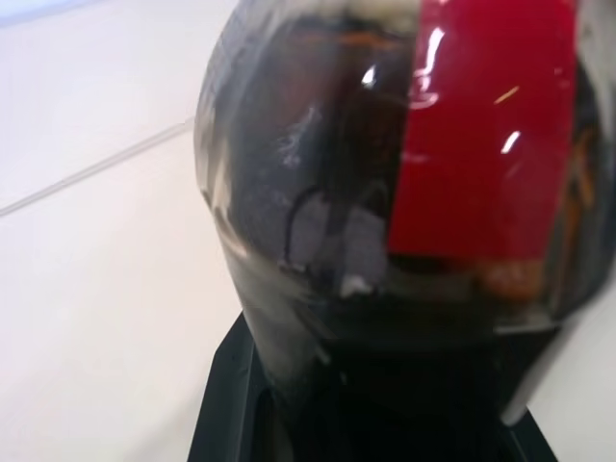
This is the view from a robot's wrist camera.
<question>I need to know: is pixel (x=247, y=364) over 5 in from the camera? True or false?</question>
<answer>False</answer>
<question>How far is pixel (x=237, y=373) from me, looking through this camera in inches? A rough figure will do. Digits only.</question>
<answer>3</answer>
